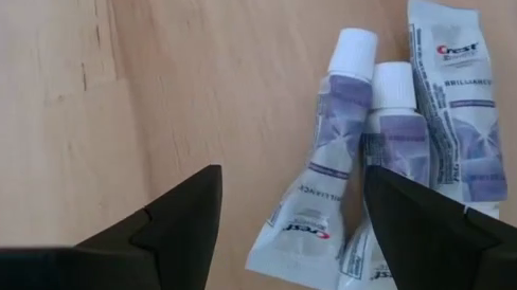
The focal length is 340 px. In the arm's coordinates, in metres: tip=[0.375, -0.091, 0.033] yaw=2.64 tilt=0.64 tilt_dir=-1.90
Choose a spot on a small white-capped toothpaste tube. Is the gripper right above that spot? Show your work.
Small white-capped toothpaste tube: at (296, 252)
Spot straight below the gripper: (298, 188)
Offset right in the image ≈ -0.002 m
Offset up in the image ≈ -0.023 m
Image right, in the arm's axes = (cos(yaw), sin(yaw)) = (cos(2.64), sin(2.64)) = (-0.877, 0.481)
Image up, in the arm's axes = (-sin(yaw), cos(yaw)) = (-0.481, -0.877)
Move = offset right × image right + offset up × image up = -0.002 × (-0.877, 0.481) + (-0.023) × (-0.481, -0.877) = (0.013, 0.019) m
Goal = tip + move = (0.375, -0.091) + (0.013, 0.019) = (0.388, -0.072) m
Distance to move = √(0.013² + 0.019²) = 0.023 m
Lined up (within 0.02 m)? 0.023 ≥ 0.02, so no
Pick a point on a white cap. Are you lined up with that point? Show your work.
White cap: at (352, 62)
Spot straight below the gripper: (298, 188)
Offset right in the image ≈ 0.022 m
Offset up in the image ≈ 0.046 m
Image right, in the arm's axes = (cos(yaw), sin(yaw)) = (cos(2.64), sin(2.64)) = (-0.877, 0.481)
Image up, in the arm's axes = (-sin(yaw), cos(yaw)) = (-0.481, -0.877)
Move = offset right × image right + offset up × image up = 0.022 × (-0.877, 0.481) + 0.046 × (-0.481, -0.877) = (-0.041, -0.030) m
Goal = tip + move = (0.375, -0.091) + (-0.041, -0.030) = (0.334, -0.121) m
Distance to move = √((-0.041)² + (-0.030)²) = 0.051 m
Lined up (within 0.02 m)? 0.051 ≥ 0.02, so no
